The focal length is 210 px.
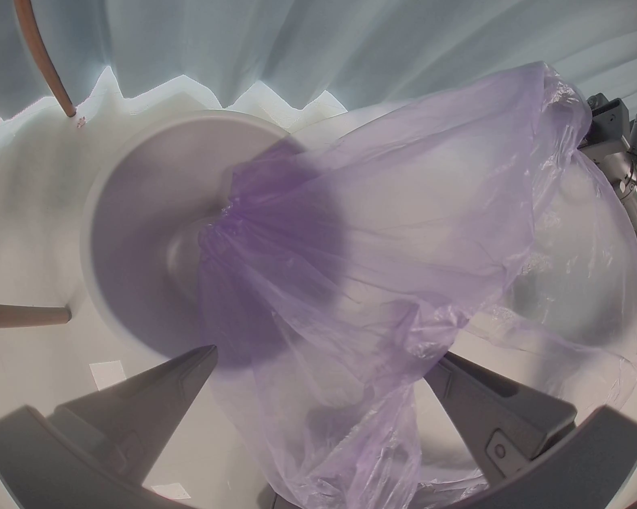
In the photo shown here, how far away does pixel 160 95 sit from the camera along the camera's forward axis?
32.2cm

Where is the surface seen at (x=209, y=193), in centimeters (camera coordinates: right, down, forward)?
(-16.1, -9.0, 27.9)

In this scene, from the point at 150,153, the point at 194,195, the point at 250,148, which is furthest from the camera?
the point at 194,195

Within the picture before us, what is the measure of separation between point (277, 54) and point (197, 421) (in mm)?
765

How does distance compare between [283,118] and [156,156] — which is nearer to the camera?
[156,156]

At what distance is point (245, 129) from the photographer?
17.9 cm

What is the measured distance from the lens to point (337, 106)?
1.799ft

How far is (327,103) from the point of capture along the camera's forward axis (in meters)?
0.548

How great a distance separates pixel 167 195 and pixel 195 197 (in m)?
0.065

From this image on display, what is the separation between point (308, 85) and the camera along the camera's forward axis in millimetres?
385

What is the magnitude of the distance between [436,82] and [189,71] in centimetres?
66.3

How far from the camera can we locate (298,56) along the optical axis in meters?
0.329

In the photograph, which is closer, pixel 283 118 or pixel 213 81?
pixel 213 81

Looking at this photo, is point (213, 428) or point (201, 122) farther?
point (213, 428)

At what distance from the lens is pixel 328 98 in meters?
0.534

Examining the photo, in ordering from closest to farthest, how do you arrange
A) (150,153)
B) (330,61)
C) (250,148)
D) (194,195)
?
(150,153), (250,148), (194,195), (330,61)

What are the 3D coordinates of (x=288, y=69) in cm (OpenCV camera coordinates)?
(-6.5, -41.0, 36.4)

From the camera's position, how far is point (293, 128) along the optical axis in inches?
19.02

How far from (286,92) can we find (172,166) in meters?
0.392

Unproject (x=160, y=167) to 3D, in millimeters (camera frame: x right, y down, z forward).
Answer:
(-149, -81, 158)

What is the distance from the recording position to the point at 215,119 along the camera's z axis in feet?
0.509

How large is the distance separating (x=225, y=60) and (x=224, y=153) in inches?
9.91

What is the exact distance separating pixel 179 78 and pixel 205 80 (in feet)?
0.314
